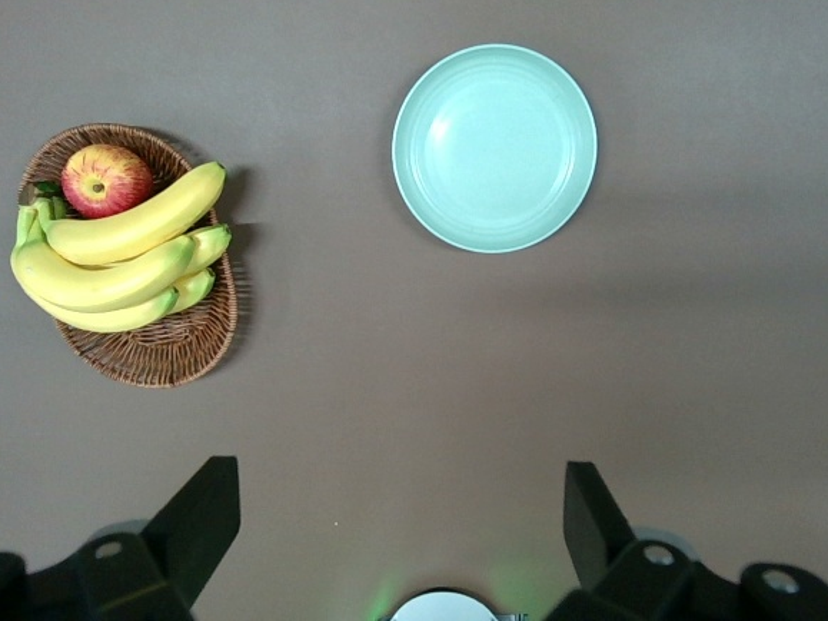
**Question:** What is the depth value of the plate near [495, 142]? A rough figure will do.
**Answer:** Depth: 56 centimeters.

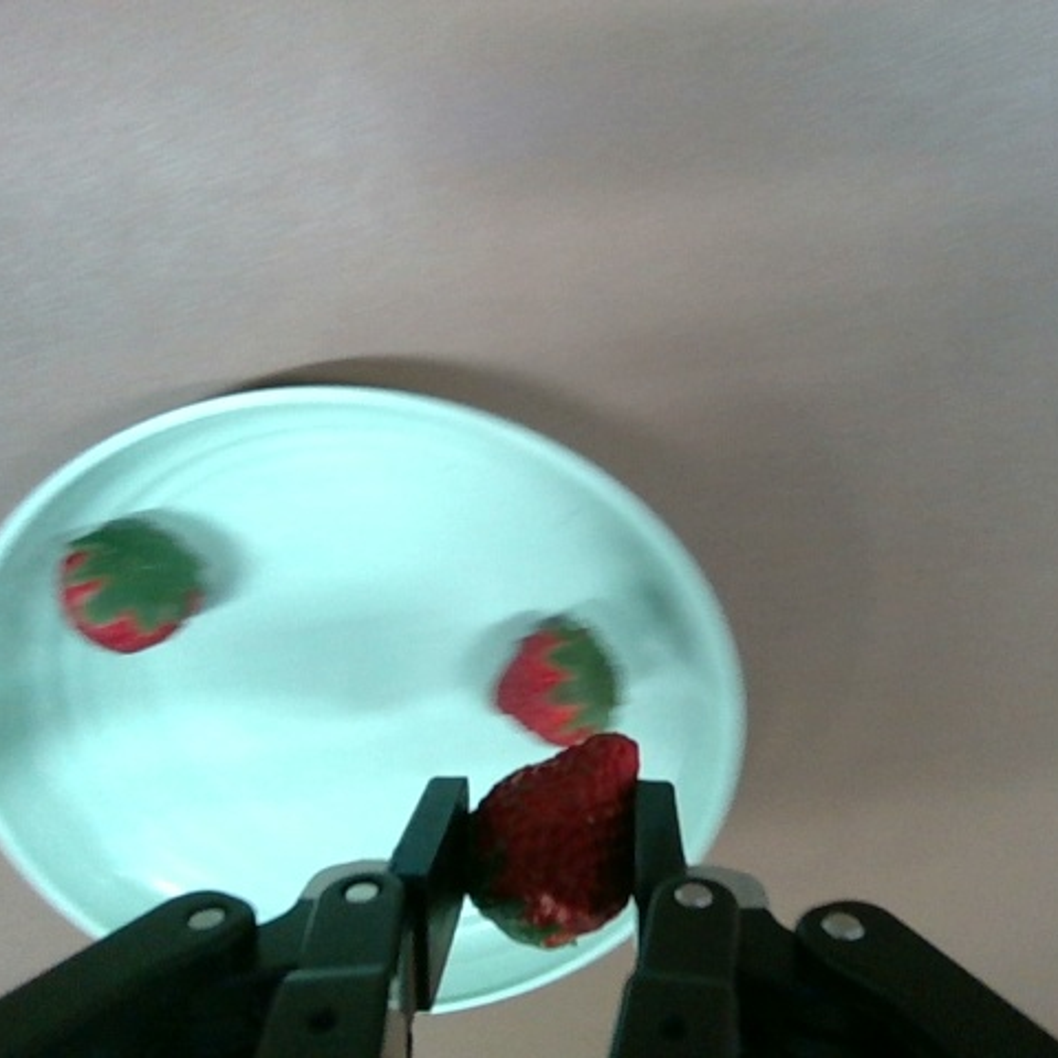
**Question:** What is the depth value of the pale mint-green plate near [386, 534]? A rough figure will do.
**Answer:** Depth: 22 centimeters.

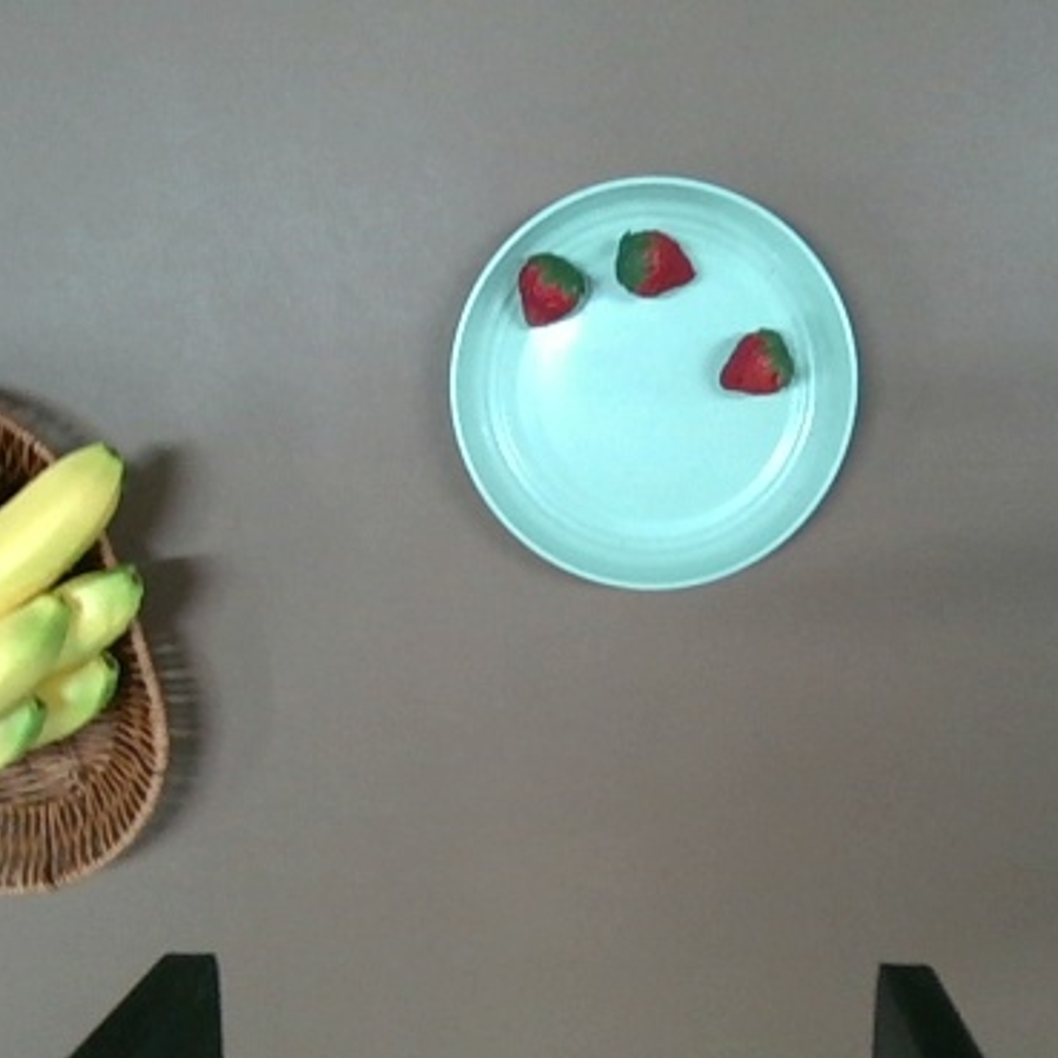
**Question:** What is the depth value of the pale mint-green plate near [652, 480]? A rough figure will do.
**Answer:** Depth: 57 centimeters.

